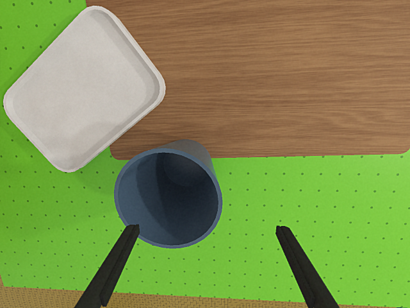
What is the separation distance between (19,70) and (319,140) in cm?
32.1

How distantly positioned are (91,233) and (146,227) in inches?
5.79

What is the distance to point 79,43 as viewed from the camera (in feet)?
0.716

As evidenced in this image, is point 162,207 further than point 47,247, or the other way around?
point 47,247

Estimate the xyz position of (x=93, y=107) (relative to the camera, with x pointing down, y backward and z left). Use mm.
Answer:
(-49, -234, 118)

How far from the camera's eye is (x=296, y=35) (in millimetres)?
204

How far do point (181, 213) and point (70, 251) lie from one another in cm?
19.2

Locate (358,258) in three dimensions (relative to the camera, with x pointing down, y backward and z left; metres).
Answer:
(0.123, -0.262, -0.181)

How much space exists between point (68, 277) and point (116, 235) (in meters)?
0.103

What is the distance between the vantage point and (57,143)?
24.8 cm

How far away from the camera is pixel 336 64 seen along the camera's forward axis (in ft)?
0.681

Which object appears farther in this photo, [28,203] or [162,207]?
[28,203]

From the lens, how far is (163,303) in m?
1.279

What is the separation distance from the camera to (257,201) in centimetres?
25.2

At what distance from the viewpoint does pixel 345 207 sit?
0.807ft

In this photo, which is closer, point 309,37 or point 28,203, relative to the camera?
point 309,37

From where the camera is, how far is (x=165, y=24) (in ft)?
0.690
